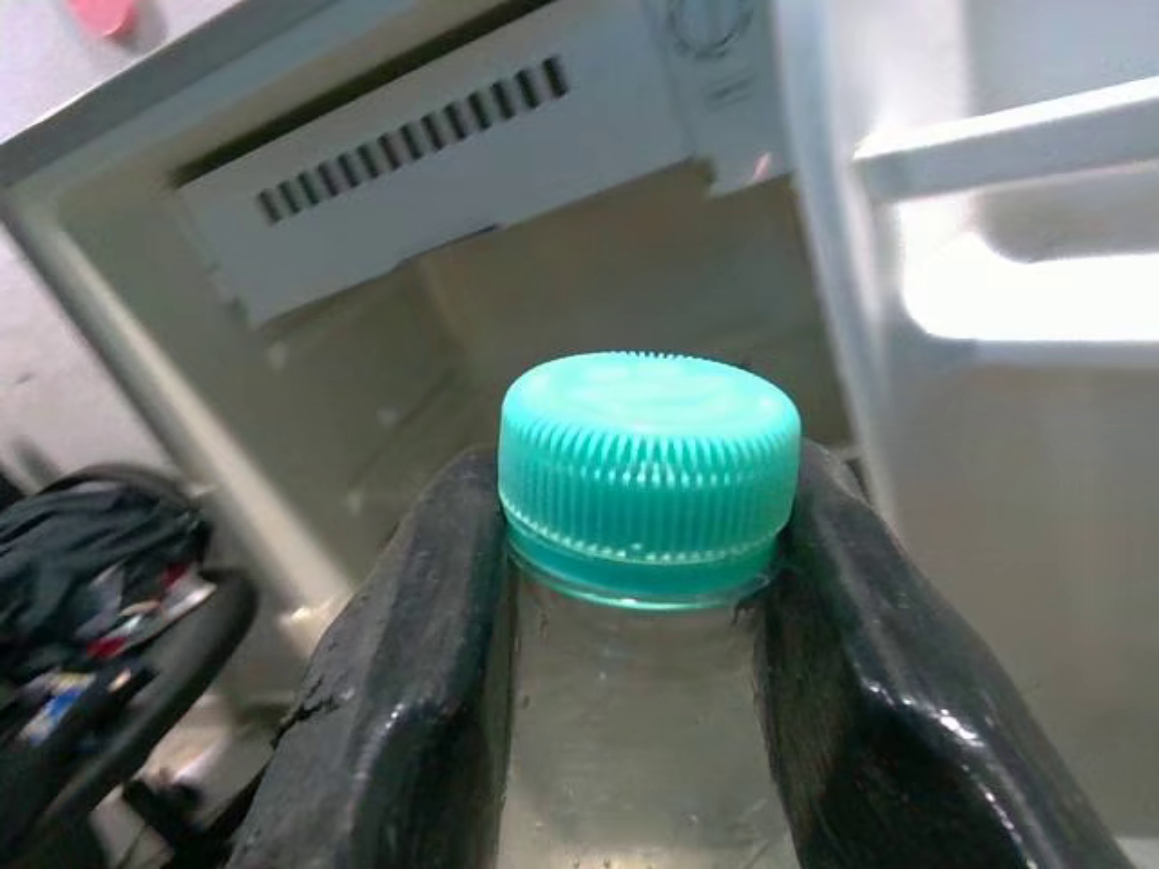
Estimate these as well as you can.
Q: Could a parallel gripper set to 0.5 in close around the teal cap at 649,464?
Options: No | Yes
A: No
